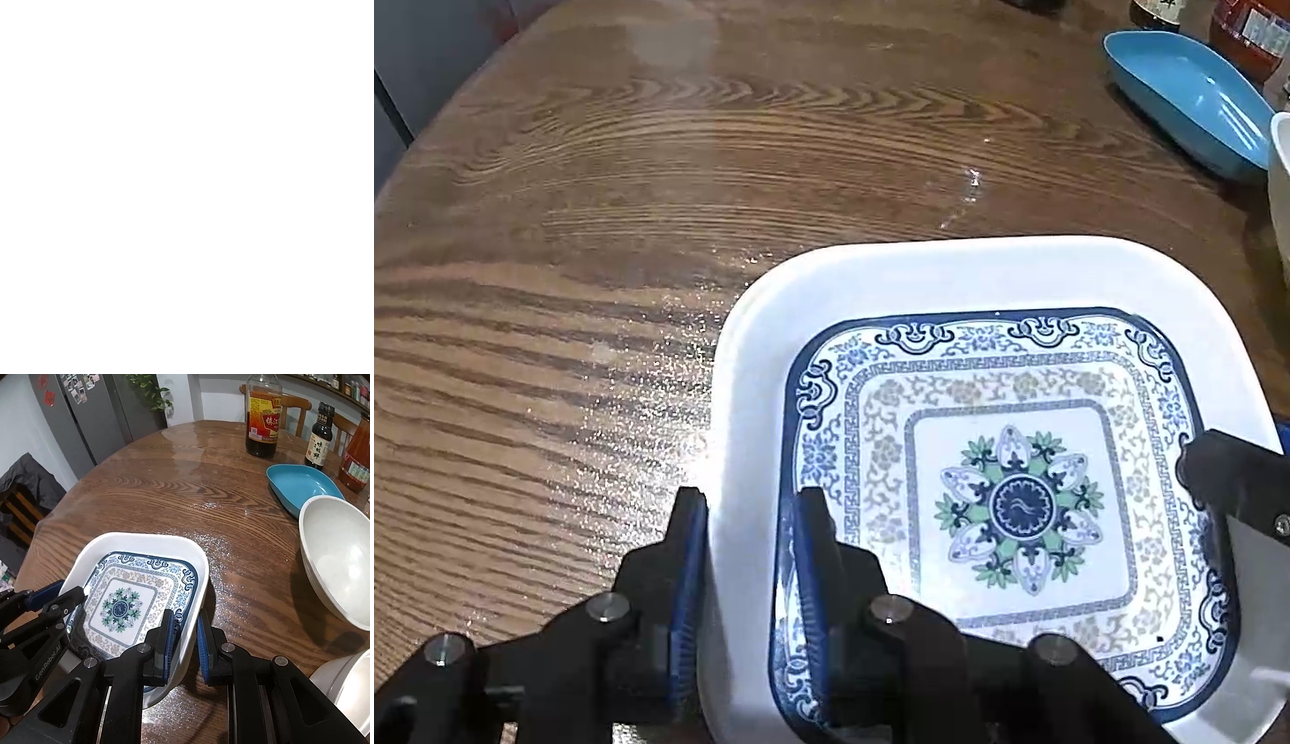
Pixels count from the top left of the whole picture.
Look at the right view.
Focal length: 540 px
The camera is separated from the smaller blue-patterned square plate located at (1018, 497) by 0.13 m.
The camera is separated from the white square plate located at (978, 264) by 0.16 m.
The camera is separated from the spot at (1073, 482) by 0.14 m.
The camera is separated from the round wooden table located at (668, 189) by 0.20 m.
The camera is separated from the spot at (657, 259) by 0.18 m.
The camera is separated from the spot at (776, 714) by 0.10 m.
